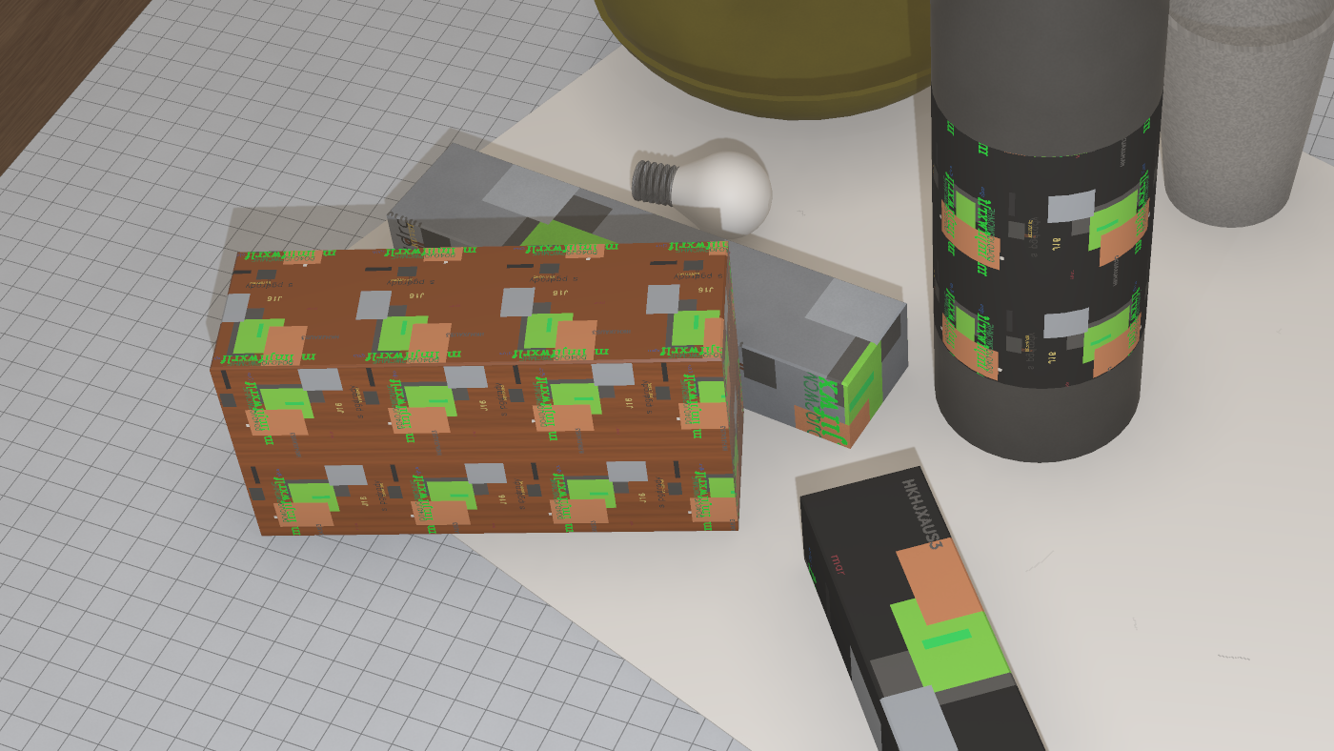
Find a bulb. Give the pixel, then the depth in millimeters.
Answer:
(710, 192), 1001 millimeters

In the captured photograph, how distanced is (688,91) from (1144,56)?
0.266 meters

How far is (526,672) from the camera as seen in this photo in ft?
2.918

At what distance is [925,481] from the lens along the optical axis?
885 mm

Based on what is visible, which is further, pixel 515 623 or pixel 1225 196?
pixel 1225 196

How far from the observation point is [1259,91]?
3.096 ft

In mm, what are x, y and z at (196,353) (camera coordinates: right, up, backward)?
(-184, 9, -1008)

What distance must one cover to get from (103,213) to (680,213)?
0.792 ft

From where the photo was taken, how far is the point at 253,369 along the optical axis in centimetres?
87.3

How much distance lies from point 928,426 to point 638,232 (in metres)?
0.134

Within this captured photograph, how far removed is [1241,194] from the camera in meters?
0.990

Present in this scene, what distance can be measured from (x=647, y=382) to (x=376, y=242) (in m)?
0.214

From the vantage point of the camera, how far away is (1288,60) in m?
0.933

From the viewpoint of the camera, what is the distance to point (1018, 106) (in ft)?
2.660

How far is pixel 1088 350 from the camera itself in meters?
0.893

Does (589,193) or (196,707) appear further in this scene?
(589,193)

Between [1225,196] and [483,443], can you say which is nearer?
[483,443]

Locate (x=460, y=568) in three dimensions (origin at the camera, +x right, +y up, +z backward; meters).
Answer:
(-0.074, -0.069, -0.923)
